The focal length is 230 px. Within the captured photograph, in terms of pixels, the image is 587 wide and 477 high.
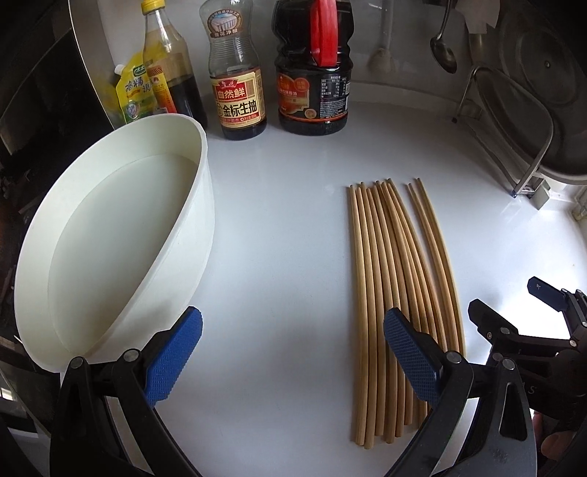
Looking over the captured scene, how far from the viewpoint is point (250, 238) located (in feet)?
0.671

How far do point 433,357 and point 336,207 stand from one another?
0.174 m

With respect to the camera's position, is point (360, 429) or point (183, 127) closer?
point (360, 429)

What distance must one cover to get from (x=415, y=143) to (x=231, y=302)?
329mm

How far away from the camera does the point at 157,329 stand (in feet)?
0.415

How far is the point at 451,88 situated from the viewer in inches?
11.71

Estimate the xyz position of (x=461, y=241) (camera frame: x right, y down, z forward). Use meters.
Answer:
(0.182, -0.004, 0.195)

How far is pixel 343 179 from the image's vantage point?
23.9cm

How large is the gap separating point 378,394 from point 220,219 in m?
0.211

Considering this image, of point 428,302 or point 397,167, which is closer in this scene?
point 428,302

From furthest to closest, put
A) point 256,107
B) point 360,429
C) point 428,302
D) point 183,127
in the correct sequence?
point 256,107, point 183,127, point 428,302, point 360,429

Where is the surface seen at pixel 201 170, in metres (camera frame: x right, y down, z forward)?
(-0.061, -0.050, 0.136)

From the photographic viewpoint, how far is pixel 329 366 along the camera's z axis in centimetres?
14.7

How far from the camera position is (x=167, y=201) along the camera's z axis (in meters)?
0.201

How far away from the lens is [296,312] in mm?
169

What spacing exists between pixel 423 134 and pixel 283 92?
0.236 meters

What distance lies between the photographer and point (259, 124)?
10.98 inches
